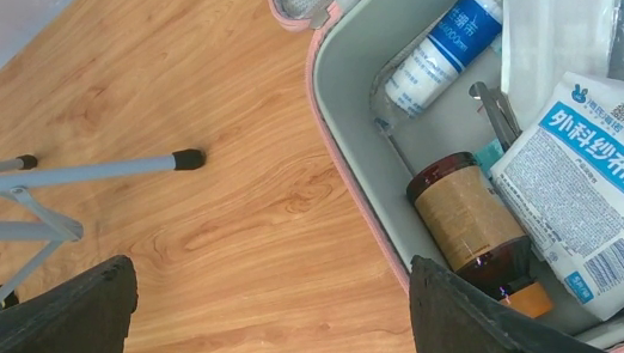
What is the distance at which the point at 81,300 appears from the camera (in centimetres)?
10.7

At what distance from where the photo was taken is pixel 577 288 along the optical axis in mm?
266

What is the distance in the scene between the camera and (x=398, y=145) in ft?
1.177

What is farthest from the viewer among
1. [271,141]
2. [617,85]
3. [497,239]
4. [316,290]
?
[271,141]

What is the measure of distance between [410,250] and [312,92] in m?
0.110

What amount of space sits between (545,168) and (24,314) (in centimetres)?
24.5

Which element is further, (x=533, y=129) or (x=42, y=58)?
(x=42, y=58)

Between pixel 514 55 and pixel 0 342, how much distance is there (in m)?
0.281

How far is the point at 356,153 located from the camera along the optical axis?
304 millimetres

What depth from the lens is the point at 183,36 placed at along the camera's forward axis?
1.674 ft

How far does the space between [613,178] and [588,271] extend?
2.05 inches

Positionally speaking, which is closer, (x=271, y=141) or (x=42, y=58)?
(x=271, y=141)

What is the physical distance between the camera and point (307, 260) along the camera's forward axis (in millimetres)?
402

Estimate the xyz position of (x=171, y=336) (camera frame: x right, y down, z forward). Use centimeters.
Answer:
(-13.6, 15.5, 48.0)

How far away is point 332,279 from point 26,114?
0.522 metres

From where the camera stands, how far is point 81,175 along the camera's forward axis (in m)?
0.421

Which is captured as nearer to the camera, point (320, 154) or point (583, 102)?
point (583, 102)

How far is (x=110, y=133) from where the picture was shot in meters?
0.566

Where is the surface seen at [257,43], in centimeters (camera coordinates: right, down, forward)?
(-4.8, -11.5, 45.4)

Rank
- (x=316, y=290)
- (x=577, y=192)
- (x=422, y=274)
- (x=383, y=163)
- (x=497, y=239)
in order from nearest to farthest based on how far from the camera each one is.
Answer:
(x=422, y=274), (x=577, y=192), (x=497, y=239), (x=383, y=163), (x=316, y=290)

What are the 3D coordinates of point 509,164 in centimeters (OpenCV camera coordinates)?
(10.7, -0.6, 28.5)

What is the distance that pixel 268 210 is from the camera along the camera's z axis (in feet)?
1.406

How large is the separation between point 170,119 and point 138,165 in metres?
0.082
